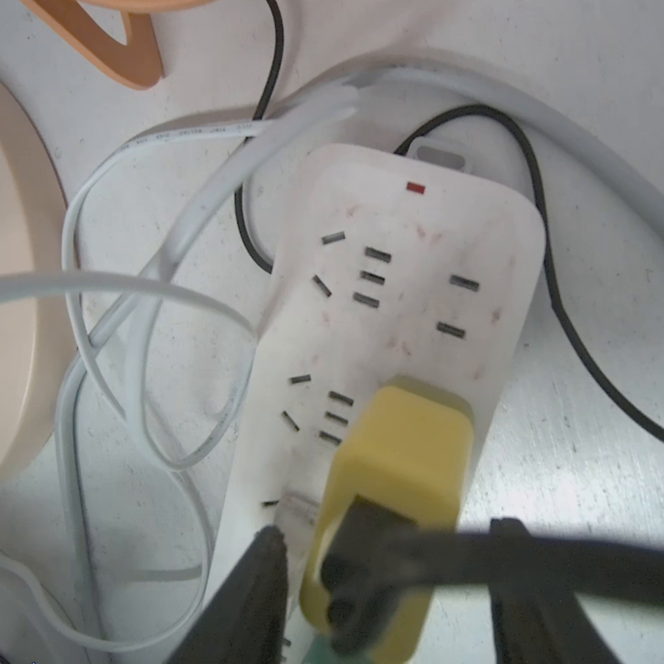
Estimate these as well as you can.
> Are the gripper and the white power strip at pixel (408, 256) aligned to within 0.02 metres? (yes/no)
no
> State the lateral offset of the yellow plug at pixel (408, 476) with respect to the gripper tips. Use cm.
right by 1.1 centimetres
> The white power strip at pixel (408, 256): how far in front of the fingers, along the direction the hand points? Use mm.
about 59 millimetres
